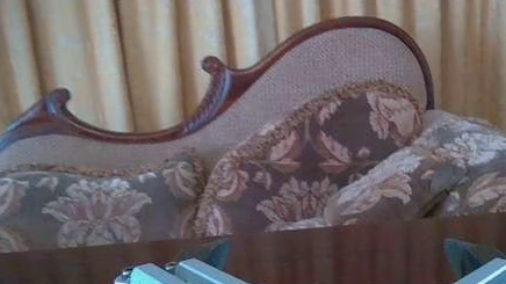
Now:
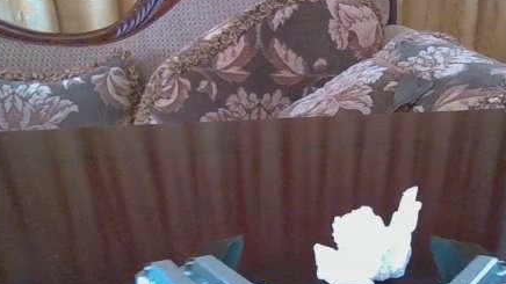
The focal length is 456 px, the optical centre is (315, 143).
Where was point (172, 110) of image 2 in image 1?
[232, 199]
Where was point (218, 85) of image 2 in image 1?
[272, 175]
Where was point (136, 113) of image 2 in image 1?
[200, 202]
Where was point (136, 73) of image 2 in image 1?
[200, 166]
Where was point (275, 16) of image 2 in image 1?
[321, 112]
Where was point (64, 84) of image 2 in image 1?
[140, 178]
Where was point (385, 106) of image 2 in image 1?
[423, 193]
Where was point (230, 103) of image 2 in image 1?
[283, 192]
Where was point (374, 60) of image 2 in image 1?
[412, 149]
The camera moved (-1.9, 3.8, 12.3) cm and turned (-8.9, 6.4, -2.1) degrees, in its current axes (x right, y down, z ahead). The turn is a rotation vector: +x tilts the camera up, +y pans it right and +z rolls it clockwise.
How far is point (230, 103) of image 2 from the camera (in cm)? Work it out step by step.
Match in image 1: (283, 192)
Lens distortion: small
Without the rotation = (283, 192) rotated by (8.9, -6.4, 2.1) degrees = (231, 119)
Parallax in y = 119 − 103 = 16 px
Pixels from centre = 119 − 143 = -24 px
Depth = (focal length × move down − pixels from centre × move ahead) ÷ parallax = (456 × 3.8 − (-24) × 12.3) ÷ 16 = (1732.8 − (-295.2)) ÷ 16 = 2028 ÷ 16 = 126.8 cm
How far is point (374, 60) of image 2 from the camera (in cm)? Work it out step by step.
Match in image 1: (412, 149)
Lens distortion: small
Without the rotation = (412, 149) rotated by (8.9, -6.4, 2.1) degrees = (361, 81)
Parallax in y = 81 − 60 = 21 px
Pixels from centre = 81 − 143 = -62 px
Depth = (focal length × move down − pixels from centre × move ahead) ÷ parallax = (456 × 3.8 − (-62) × 12.3) ÷ 21 = (1732.8 − (-762.6)) ÷ 21 = 2495.4 ÷ 21 = 118.8 cm
